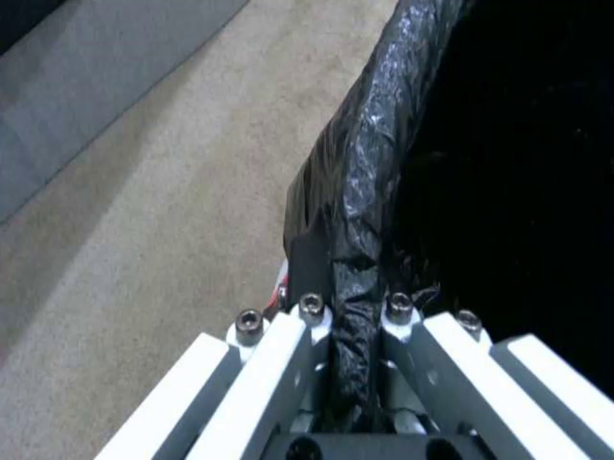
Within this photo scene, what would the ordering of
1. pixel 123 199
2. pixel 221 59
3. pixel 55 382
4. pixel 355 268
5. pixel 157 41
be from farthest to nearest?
pixel 221 59 > pixel 157 41 > pixel 123 199 > pixel 55 382 > pixel 355 268

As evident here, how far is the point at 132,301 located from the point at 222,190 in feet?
0.620

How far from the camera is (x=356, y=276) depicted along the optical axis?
0.097 metres

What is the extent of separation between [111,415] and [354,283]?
41.7cm

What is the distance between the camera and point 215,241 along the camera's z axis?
1.618 ft

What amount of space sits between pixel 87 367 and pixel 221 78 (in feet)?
1.502

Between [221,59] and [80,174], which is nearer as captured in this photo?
[80,174]

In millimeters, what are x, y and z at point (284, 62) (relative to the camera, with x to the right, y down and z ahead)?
(-49, -276, 687)

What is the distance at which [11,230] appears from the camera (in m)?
0.466

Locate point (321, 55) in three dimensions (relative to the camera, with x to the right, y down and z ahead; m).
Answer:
(0.033, -0.296, 0.708)

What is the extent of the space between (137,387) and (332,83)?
550 millimetres

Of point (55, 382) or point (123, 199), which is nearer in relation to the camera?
point (55, 382)

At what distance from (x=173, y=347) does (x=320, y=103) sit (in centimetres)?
44.0

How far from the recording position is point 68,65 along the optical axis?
0.450m

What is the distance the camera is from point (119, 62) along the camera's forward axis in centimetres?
52.0

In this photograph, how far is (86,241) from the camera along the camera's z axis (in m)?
0.471

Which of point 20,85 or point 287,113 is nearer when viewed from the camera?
point 20,85

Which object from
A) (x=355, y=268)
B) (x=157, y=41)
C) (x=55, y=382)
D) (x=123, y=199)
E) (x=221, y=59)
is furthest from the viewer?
(x=221, y=59)

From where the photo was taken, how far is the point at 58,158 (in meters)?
0.497

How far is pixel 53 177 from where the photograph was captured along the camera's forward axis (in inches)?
19.93

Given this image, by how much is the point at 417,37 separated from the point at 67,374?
19.26 inches

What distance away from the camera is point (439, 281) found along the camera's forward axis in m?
0.266

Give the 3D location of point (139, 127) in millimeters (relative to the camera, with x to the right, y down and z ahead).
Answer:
(-310, -141, 571)
